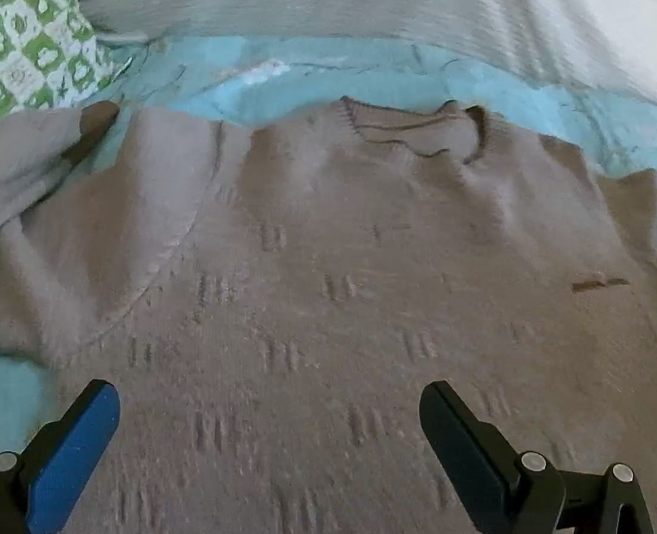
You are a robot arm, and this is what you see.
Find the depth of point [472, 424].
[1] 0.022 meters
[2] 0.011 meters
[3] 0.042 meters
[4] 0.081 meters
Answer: [4]
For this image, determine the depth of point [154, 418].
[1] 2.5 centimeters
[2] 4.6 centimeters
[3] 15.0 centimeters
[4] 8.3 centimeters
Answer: [3]
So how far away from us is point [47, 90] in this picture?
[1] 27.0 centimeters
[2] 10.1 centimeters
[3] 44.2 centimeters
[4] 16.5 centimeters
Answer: [1]
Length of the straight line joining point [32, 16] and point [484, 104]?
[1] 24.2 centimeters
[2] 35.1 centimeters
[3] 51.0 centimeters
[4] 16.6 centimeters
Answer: [3]
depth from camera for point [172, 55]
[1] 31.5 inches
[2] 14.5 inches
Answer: [2]
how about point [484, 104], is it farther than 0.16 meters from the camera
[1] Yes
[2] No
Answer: [1]
